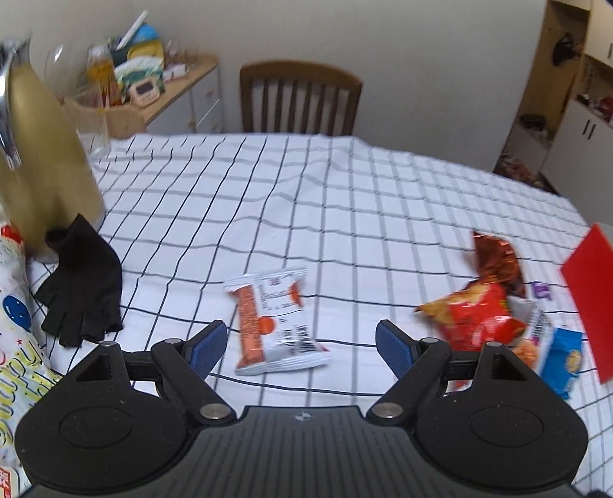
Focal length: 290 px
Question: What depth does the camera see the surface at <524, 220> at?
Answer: 15.8 inches

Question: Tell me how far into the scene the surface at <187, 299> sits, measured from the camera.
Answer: 10.2 inches

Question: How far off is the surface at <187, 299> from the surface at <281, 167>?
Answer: 9.6 inches

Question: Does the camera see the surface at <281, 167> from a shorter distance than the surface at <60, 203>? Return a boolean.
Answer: false

